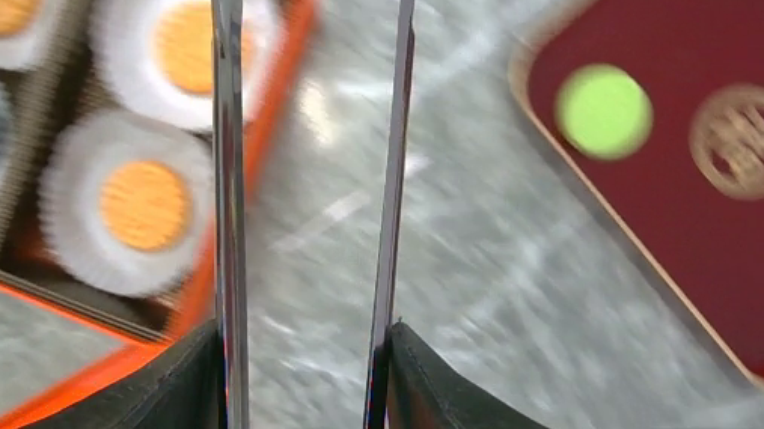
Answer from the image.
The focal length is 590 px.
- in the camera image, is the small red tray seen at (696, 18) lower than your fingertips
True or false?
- False.
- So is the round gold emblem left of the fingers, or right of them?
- Right.
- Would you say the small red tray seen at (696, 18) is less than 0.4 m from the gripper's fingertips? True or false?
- True.
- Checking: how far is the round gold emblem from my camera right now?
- ~0.319 m.
